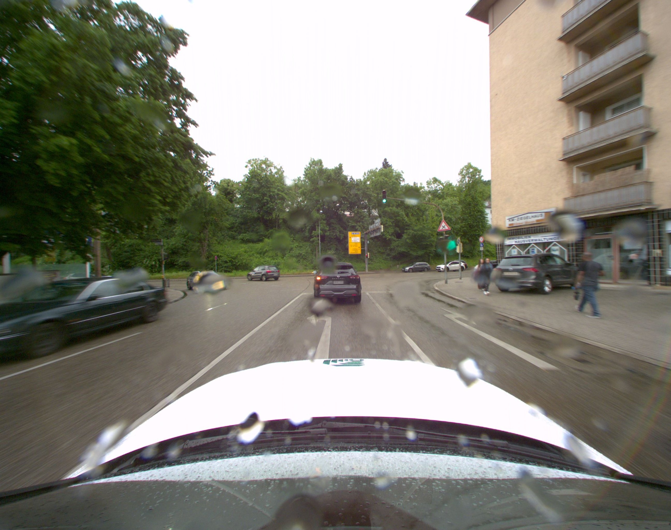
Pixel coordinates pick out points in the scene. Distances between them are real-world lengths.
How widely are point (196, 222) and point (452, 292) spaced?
37455 millimetres

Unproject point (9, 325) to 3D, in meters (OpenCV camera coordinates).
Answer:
(-6.06, 1.13, 4.59)

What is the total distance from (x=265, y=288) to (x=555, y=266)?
655 inches

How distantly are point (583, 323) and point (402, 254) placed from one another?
144 ft

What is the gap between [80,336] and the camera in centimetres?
542

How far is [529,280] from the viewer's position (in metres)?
9.80

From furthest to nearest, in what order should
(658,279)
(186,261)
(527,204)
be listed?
1. (186,261)
2. (527,204)
3. (658,279)

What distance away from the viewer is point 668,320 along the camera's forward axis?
5.60 meters

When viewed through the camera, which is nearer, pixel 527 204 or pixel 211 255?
pixel 527 204

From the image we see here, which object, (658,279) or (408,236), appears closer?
(658,279)

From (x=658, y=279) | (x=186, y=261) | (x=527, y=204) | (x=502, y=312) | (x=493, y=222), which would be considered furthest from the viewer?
(x=186, y=261)

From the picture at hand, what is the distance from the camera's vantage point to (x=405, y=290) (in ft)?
46.0

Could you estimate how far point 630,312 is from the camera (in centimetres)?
649

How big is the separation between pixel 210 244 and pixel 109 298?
3767 centimetres

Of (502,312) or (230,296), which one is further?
(230,296)

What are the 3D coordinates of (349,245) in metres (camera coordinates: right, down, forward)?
(1.52, -2.79, 39.67)

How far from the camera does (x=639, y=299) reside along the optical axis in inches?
313

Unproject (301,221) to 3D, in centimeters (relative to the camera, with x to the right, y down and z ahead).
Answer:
(-867, -922, 5607)

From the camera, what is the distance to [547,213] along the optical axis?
13.1m

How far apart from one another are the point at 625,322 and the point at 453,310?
3712 mm

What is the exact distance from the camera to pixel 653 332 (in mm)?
4935

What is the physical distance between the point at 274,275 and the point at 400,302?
751 inches

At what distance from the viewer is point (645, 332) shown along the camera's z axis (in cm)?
498
